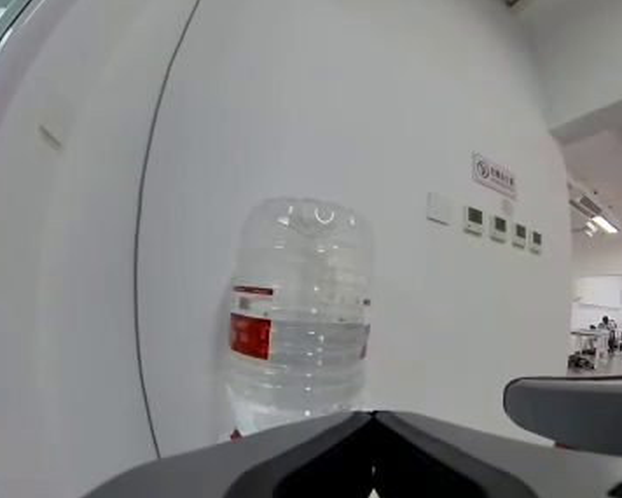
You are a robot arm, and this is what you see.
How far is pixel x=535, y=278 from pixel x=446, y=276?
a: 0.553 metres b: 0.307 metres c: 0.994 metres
a: 0.553 metres
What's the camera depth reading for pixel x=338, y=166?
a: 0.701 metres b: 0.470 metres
a: 0.701 metres
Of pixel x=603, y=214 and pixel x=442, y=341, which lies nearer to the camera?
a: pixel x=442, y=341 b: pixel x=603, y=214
a: pixel x=442, y=341
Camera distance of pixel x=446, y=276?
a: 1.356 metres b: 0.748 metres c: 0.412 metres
b: 0.748 metres
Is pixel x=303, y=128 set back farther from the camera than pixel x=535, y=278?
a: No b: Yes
a: No
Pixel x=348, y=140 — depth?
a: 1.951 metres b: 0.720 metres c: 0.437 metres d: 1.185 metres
b: 0.720 metres
